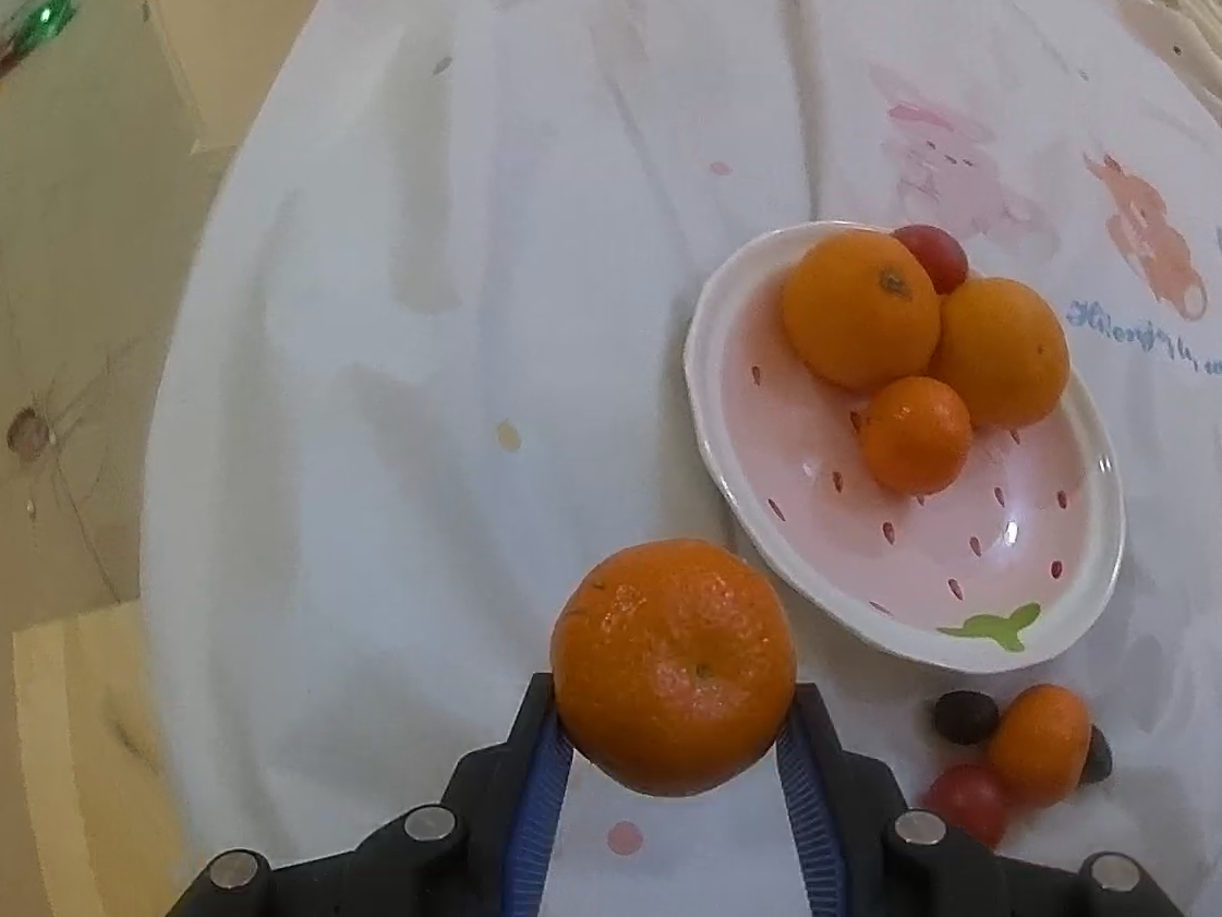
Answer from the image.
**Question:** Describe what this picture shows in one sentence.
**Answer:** A gripper holds an orange citrus fruit over a white cloth, beside a pink and white plate with more fruit on it and a few small fruits lying next to the plate.

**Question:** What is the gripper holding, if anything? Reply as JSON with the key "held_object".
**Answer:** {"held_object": "orange citrus fruit"}

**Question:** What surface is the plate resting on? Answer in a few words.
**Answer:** A white cloth with printed drawings

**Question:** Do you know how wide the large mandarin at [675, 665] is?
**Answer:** ~0.041 m

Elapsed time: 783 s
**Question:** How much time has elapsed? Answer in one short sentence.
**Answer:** The elapsed time is 783 seconds.

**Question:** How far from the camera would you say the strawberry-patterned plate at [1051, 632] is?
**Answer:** ~0.213 m

